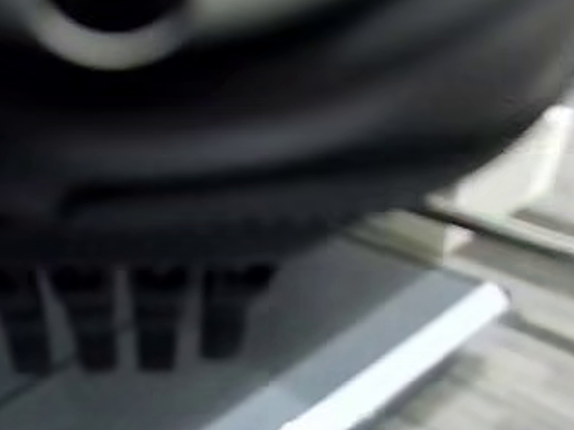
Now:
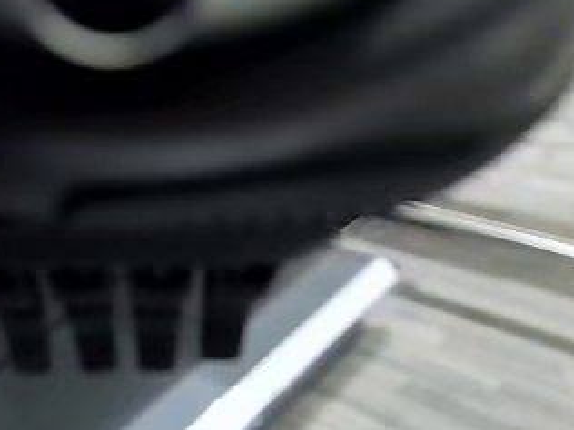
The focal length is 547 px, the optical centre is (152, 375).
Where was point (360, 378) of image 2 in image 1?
[451, 408]
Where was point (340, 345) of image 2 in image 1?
[434, 372]
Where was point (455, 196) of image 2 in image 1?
[570, 219]
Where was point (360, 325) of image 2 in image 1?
[458, 352]
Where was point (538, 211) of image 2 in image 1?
out of view
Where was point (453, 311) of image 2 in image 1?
[559, 345]
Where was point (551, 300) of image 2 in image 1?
out of view
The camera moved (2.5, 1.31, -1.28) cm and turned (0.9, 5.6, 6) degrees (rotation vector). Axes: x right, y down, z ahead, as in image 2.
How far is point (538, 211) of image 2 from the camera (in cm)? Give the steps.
In image 1: out of view, so can't triangulate
Depth by eye ≈ 85.2 cm
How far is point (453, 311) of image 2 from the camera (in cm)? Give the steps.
In image 1: (559, 345)
Lens distortion: small
With the camera's turn undone = (559, 345) rotated by (-0.9, -5.6, -6) degrees = (477, 318)
Parallax in x = 477 − 453 = 24 px
Pixels from centre = 477 − 152 = 325 px
Depth = (focal length × move right − pixels from centre × move ahead) / parallax = (547 × 2.5 − 325 × (-1.28)) / 24 = (1367.5 − (-416)) / 24 = 1783.5 / 24 = 74.3 cm
